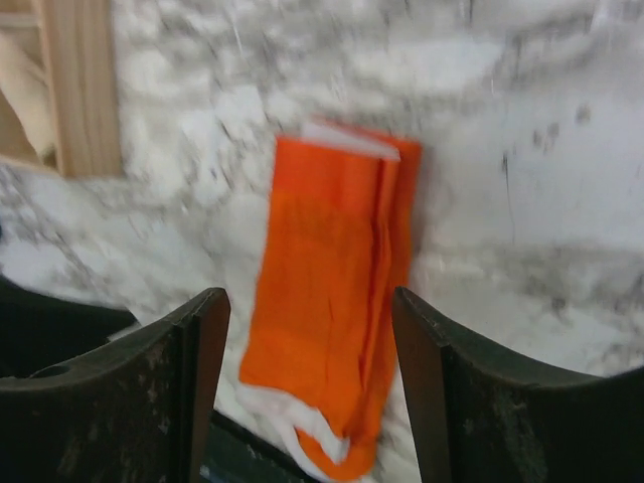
Prompt: How far back from the lens is the point at [551, 275]?
Response: 18.7 cm.

Prompt: Report the depth value at the point at [295, 145].
Response: 21.1 cm.

Prompt: The point at [75, 123] or the point at [429, 356], farther from camera?
Response: The point at [75, 123].

Prompt: Estimate the true distance between the point at [227, 128] and the point at [415, 264].
Response: 15.5 cm.

Prompt: In this picture, how far from the camera is the point at [457, 389]?
Response: 7.5 cm.

Prompt: I'm trying to figure out how much farther back the point at [227, 128] is than the point at [415, 264]. Any idea?
Response: 4.8 cm.

